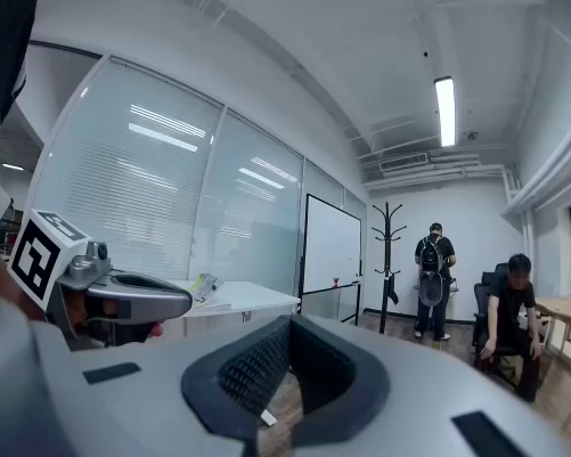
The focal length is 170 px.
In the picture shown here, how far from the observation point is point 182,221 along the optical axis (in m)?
1.09

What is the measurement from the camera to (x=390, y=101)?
2.07 meters

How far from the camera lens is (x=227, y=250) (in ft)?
4.31

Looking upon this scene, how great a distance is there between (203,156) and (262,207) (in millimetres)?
681

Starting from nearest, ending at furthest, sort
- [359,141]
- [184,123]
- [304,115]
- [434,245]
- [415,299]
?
[184,123], [434,245], [304,115], [415,299], [359,141]

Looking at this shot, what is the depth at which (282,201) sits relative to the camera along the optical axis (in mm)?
1788

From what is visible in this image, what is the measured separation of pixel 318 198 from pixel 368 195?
2746mm

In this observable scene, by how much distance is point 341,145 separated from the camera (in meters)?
2.98

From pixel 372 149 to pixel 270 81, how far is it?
229.3cm

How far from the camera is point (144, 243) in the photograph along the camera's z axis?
0.90 m

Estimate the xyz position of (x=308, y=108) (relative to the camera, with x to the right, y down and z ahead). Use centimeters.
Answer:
(34.0, -183.3, 232.1)

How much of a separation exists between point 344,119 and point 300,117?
3.920 feet

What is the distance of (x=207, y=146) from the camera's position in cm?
125.2

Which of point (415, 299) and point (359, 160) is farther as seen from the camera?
point (359, 160)

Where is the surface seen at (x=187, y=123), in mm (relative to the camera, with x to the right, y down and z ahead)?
(-769, -825, 1132)

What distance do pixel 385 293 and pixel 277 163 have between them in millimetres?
1726

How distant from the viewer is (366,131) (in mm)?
2779

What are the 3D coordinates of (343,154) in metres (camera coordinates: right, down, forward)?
(1.089, -1.403, 3.009)

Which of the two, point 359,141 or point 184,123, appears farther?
point 359,141

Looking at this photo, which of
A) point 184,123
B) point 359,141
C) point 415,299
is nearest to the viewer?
point 184,123

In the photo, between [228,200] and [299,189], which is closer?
[228,200]

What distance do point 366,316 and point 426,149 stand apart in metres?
3.60

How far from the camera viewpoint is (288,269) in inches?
70.19
